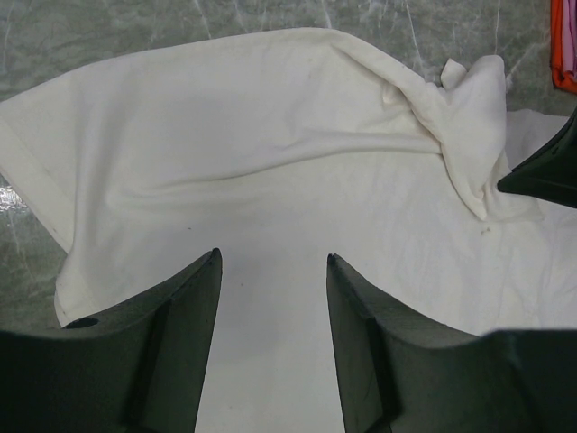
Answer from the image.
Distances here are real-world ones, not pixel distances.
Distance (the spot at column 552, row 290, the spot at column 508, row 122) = 24.7 cm
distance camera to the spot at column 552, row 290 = 49.3 cm
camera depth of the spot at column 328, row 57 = 34.2 cm
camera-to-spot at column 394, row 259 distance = 37.6 cm
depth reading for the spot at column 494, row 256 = 44.2 cm
